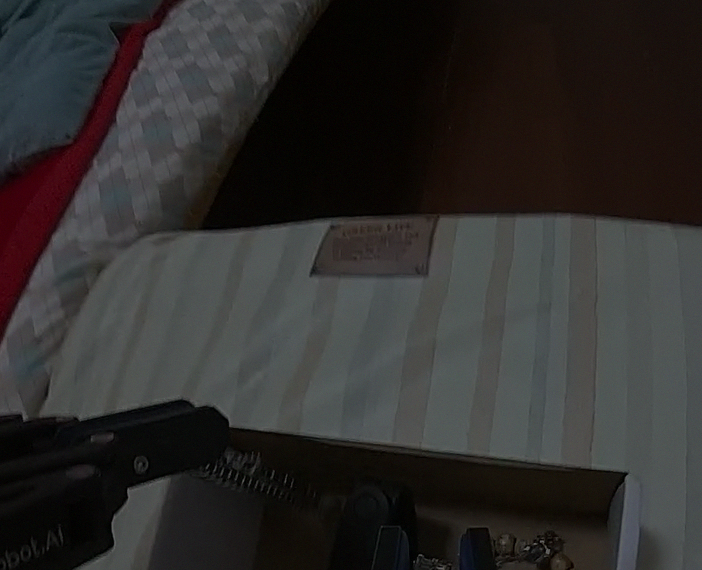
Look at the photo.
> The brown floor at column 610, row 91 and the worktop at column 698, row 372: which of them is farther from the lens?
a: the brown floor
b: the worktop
a
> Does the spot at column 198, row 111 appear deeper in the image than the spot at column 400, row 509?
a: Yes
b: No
a
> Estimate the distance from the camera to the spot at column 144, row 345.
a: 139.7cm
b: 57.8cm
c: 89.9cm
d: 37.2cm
d
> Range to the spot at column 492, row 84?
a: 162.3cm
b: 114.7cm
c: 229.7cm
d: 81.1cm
b
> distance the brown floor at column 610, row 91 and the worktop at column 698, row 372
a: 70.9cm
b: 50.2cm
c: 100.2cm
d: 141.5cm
c
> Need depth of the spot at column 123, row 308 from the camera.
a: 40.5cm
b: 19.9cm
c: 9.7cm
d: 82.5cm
a
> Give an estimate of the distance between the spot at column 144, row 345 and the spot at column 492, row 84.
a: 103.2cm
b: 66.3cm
a
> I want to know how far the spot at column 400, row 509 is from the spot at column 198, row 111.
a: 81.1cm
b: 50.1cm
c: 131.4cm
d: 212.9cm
b
